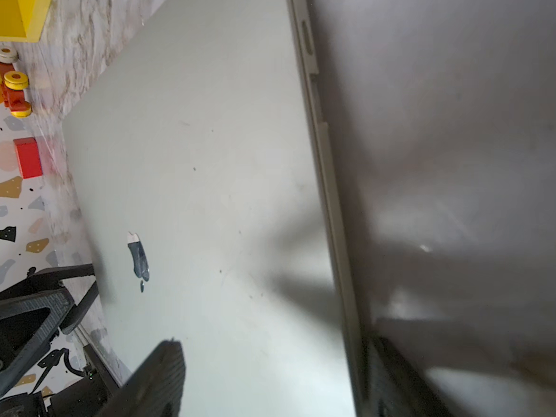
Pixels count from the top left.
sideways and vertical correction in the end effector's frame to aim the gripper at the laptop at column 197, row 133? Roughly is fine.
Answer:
The gripper should go 0.03 m left and 0.04 m up.
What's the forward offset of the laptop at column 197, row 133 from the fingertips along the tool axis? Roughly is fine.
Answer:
Around 0.06 m to go.
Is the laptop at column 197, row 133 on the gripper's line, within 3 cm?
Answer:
no
